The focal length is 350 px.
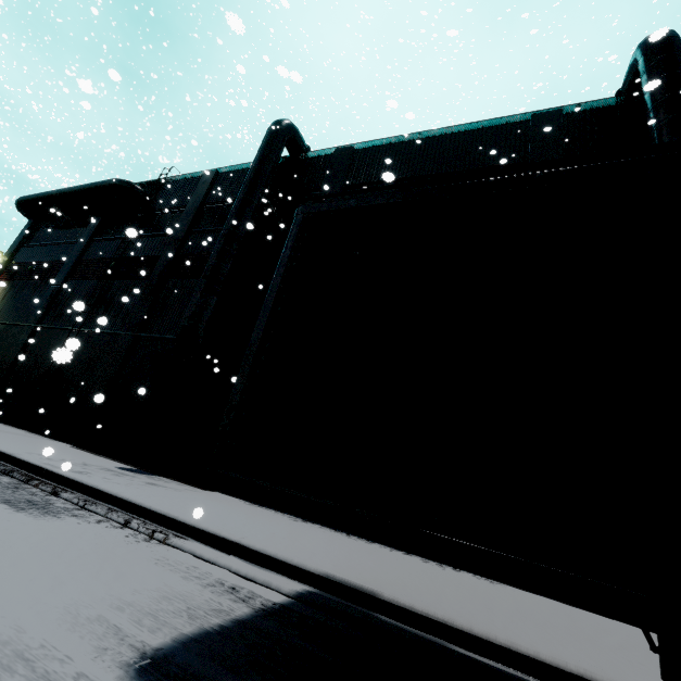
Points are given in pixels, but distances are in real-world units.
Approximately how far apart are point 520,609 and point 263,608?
165 inches

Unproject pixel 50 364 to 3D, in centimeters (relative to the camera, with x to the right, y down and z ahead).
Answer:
(-1408, 115, 1679)

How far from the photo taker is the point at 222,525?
237 inches

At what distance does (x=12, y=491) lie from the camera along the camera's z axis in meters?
5.86

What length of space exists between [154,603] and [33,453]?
8.29 metres

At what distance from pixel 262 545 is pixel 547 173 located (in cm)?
563

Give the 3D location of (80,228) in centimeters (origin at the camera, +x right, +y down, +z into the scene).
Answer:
(-1674, -722, 2224)

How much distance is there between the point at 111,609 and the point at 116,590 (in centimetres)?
44

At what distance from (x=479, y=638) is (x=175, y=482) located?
909cm

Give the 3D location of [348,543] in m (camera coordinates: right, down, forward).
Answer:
(0.16, 4.33, 7.46)

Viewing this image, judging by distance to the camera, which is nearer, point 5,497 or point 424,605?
point 424,605

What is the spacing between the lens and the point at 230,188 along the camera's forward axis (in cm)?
1790

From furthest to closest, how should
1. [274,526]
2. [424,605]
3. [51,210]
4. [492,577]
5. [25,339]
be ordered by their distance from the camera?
[25,339] > [51,210] > [274,526] > [424,605] > [492,577]

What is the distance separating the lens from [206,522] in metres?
5.72

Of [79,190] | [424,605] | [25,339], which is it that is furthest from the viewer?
[79,190]

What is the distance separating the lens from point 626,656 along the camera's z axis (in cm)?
440

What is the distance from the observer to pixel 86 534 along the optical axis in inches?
182

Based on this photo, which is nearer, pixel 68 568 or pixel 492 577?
pixel 492 577

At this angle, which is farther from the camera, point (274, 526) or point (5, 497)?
point (274, 526)

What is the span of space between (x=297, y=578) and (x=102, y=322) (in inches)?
169

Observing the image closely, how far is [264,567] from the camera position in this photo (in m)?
4.87

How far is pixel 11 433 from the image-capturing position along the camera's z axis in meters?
12.1

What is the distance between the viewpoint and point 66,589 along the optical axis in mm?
3084
